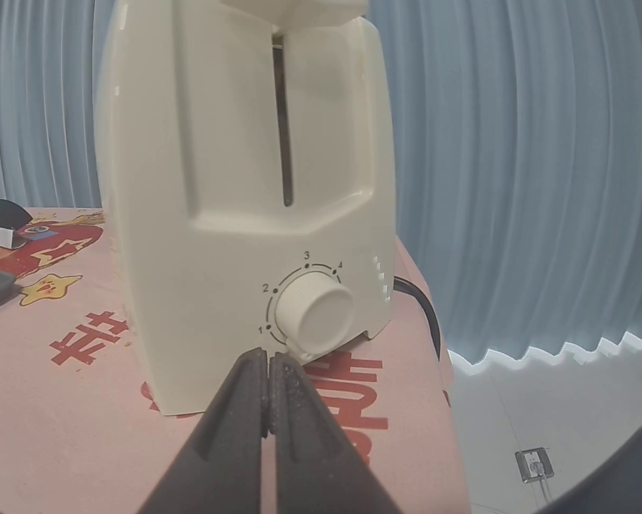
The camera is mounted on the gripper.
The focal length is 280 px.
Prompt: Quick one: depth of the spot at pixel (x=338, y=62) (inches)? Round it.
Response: 4 inches.

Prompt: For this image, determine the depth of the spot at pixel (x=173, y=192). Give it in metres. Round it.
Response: Looks like 0.07 metres.

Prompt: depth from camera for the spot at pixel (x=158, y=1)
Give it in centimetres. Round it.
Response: Approximately 5 centimetres.

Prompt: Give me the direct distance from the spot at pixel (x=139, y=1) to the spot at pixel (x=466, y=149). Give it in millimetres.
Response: Somewhere around 930 millimetres.

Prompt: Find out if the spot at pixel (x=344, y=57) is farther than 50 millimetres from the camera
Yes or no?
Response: yes

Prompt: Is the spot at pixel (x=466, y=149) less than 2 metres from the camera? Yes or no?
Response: yes

